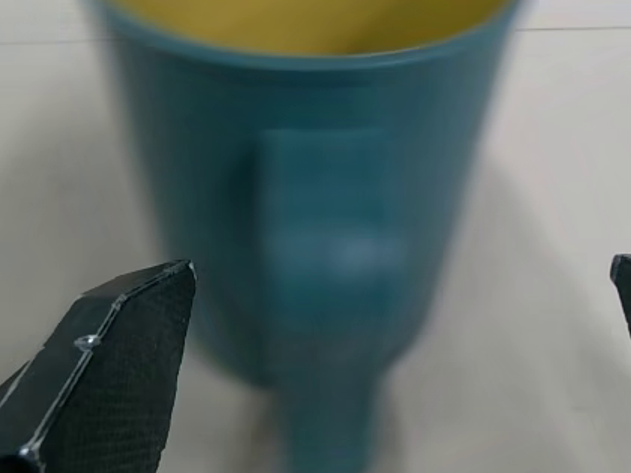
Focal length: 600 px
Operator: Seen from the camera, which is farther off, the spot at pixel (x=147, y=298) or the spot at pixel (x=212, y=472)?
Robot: The spot at pixel (x=212, y=472).
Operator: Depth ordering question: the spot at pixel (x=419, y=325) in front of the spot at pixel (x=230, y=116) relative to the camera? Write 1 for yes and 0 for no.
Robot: 0
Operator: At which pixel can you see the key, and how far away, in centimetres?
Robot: I can't answer that: there isn't a key in the photo.
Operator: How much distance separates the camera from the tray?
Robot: No tray in view, so I can't say.
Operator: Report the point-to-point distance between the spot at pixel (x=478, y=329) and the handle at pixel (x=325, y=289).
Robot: 7 cm.
